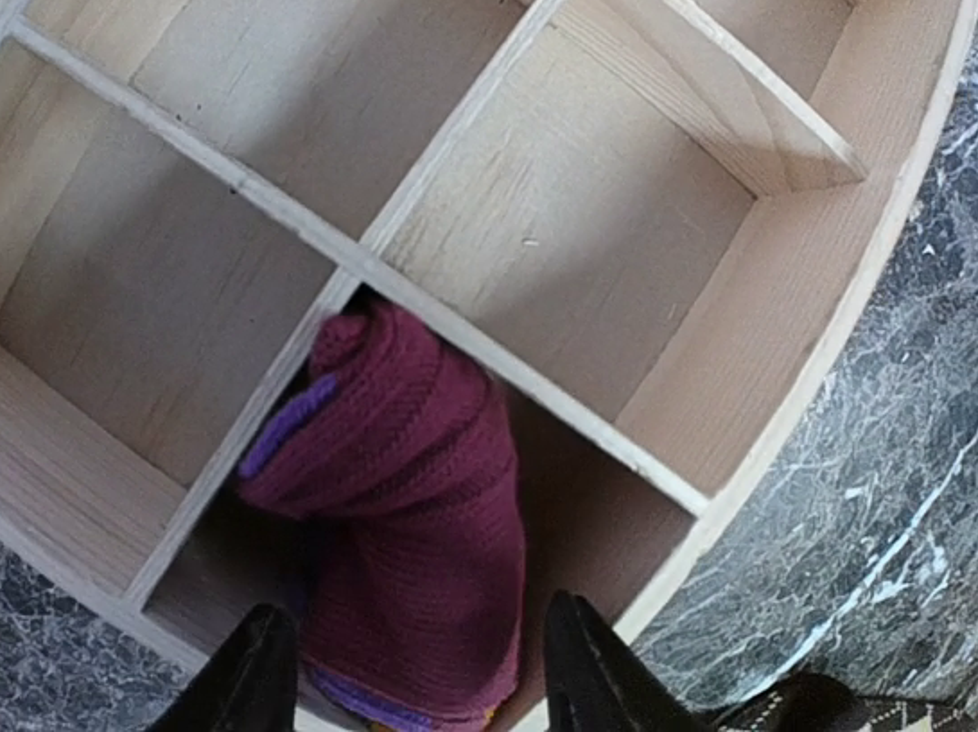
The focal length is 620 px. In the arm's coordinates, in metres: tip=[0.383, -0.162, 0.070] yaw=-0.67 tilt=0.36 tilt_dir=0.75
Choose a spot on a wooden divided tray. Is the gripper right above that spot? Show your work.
Wooden divided tray: at (614, 131)
Going straight down, the gripper lands at: (418, 605)
Offset right in the picture ≈ 0.052 m
Offset up in the picture ≈ 0.089 m
Picture right, in the arm's axes = (cos(yaw), sin(yaw)) = (cos(-0.67), sin(-0.67)) = (0.784, -0.621)
Picture up, in the arm's axes = (-sin(yaw), cos(yaw)) = (0.621, 0.784)
Move = offset right × picture right + offset up × picture up = 0.052 × (0.784, -0.621) + 0.089 × (0.621, 0.784) = (0.096, 0.037) m
Target = tip + move = (0.383, -0.162) + (0.096, 0.037) = (0.479, -0.125) m
Distance to move = √(0.096² + 0.037²) = 0.103 m
Lined up (within 0.02 m)? 0.103 ≥ 0.02, so no
